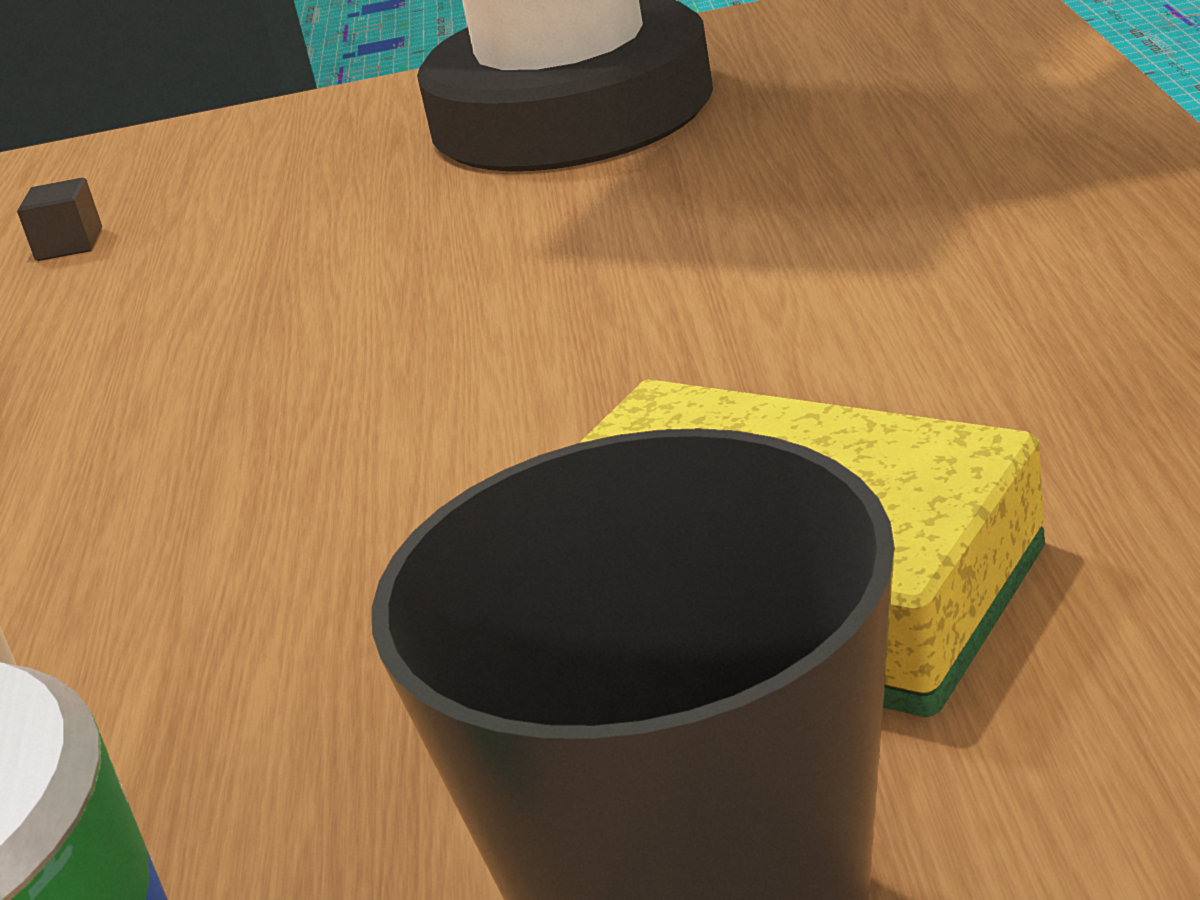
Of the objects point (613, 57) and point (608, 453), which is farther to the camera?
point (613, 57)

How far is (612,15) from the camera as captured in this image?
0.73m

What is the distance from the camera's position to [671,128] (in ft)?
2.41

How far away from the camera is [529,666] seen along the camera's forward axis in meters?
0.36

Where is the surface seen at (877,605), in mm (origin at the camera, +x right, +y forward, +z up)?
(45, 291, -25)

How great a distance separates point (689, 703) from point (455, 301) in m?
0.29

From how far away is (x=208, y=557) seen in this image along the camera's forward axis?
1.695 feet

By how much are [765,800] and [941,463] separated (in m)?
0.16

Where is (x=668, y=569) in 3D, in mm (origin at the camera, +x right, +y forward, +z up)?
(14, 360, -24)

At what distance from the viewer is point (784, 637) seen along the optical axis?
1.162 ft

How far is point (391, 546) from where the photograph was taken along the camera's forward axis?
1.655ft

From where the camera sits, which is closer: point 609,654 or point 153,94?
point 609,654

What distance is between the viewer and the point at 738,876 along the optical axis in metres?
0.30

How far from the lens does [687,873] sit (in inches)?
11.64

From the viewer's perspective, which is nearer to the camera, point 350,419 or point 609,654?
point 609,654

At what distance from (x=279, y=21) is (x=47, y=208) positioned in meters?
1.69
